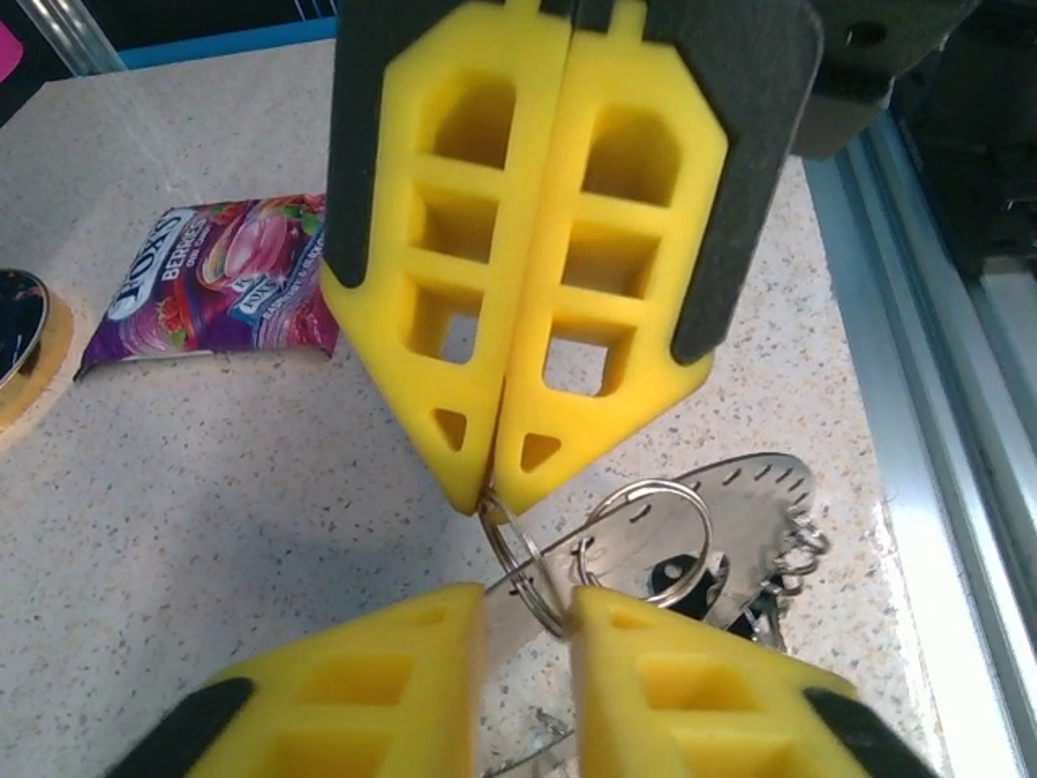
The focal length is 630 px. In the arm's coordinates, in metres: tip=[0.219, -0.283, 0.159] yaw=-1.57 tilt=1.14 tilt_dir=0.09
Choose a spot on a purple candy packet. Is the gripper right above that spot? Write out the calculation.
Purple candy packet: at (221, 279)
Where the gripper would land: (612, 761)
Gap right in the picture ≈ -0.196 m
Gap up in the picture ≈ 0.229 m
Picture right, in the arm's axes = (cos(yaw), sin(yaw)) = (cos(-1.57), sin(-1.57)) = (0.001, -1.000)
Picture up, in the arm's axes = (-sin(yaw), cos(yaw)) = (1.000, 0.001)
Move = gap right * picture right + gap up * picture up = -0.196 * (0.001, -1.000) + 0.229 * (1.000, 0.001) = (0.229, 0.196) m
Goal = tip + move = (0.219, -0.283) + (0.229, 0.196) = (0.448, -0.087) m
Length of the move = sqrt(0.229^2 + 0.196^2) = 0.301 m
Lined up (within 0.02 m)? 0.301 >= 0.02, so no
